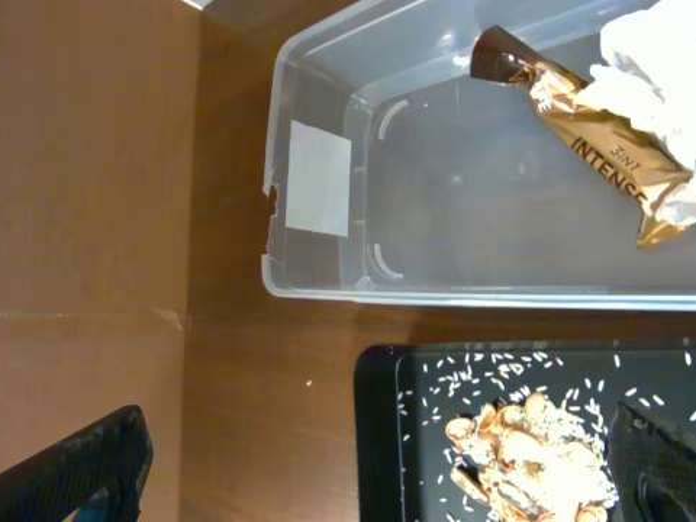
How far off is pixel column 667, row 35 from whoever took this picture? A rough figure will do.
About 23 cm from the camera.
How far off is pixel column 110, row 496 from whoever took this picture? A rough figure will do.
About 9 cm from the camera.
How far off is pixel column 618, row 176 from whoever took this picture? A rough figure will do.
About 24 cm from the camera.
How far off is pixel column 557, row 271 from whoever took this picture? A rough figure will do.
About 29 cm from the camera.
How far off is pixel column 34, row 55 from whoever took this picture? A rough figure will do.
About 51 cm from the camera.
